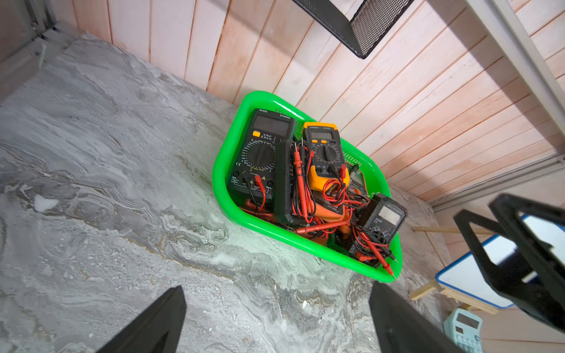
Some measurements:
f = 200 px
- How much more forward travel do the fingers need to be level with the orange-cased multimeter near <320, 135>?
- approximately 11.8 in
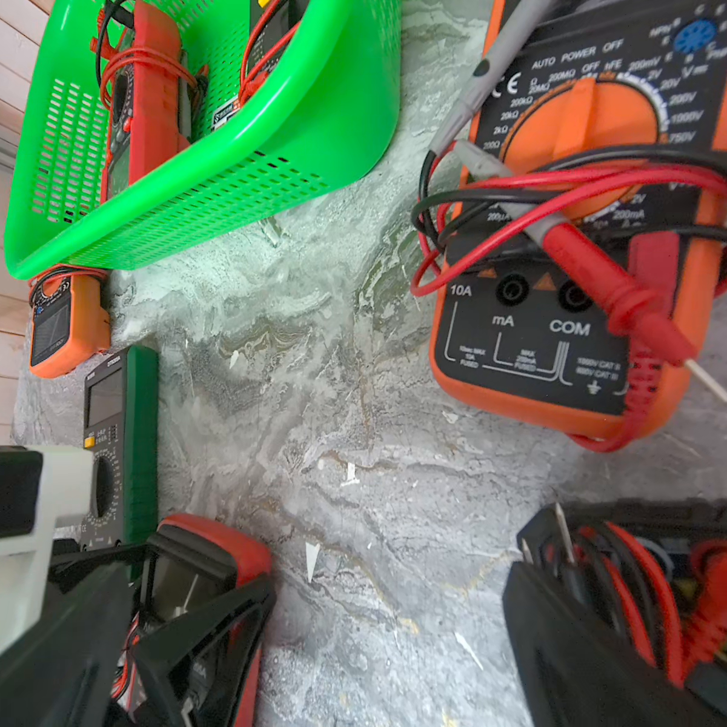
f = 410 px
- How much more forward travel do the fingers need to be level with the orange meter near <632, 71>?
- approximately 3.3 in
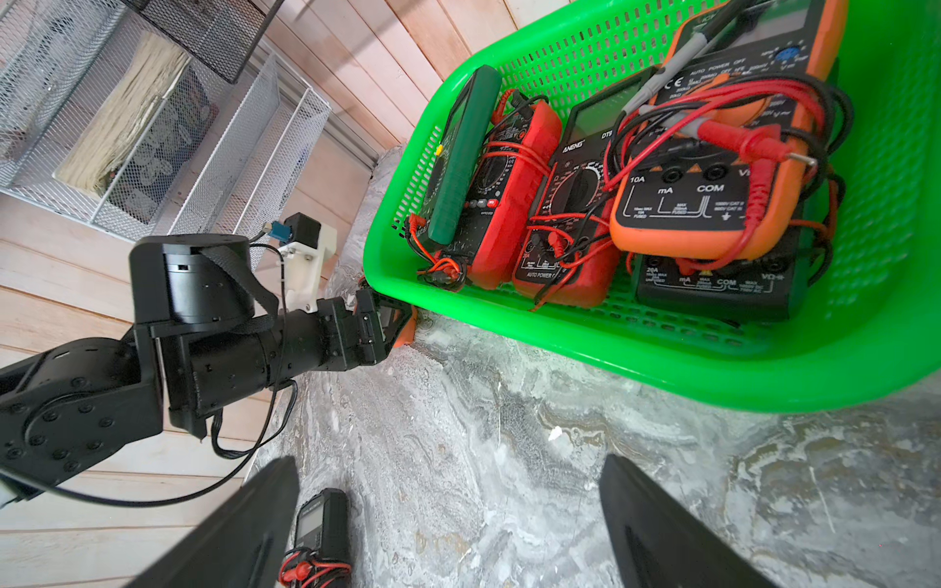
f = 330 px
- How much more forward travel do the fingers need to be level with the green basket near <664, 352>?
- approximately 2.2 in
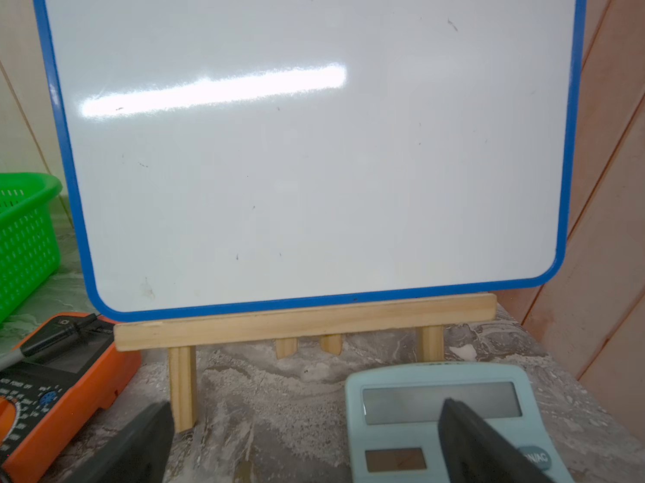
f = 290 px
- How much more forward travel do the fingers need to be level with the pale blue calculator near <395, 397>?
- approximately 2.6 in
